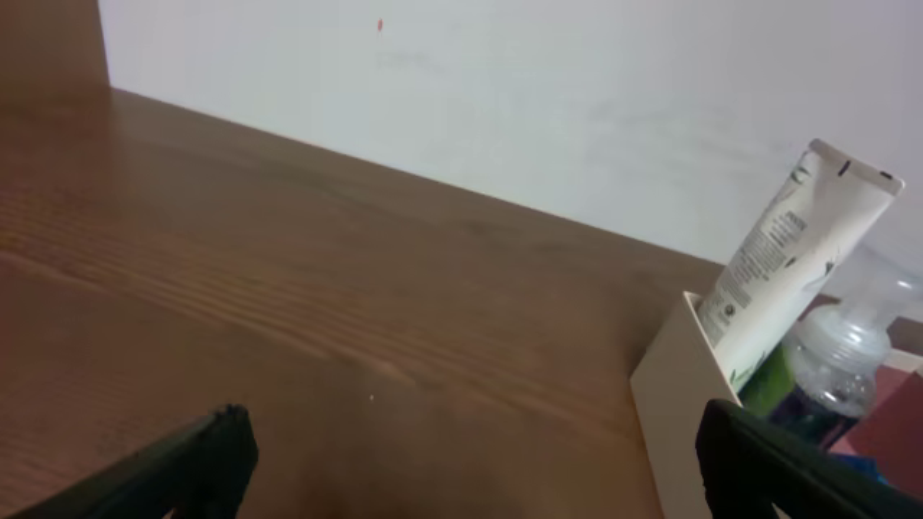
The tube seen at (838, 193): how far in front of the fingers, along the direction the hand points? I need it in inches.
Something like 6.5 inches.

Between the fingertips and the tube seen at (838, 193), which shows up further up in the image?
The tube seen at (838, 193) is further up in the image.

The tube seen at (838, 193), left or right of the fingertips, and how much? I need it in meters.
0.199 meters right, roughly.

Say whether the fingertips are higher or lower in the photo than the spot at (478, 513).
In the photo, the fingertips appear higher than the spot at (478, 513).

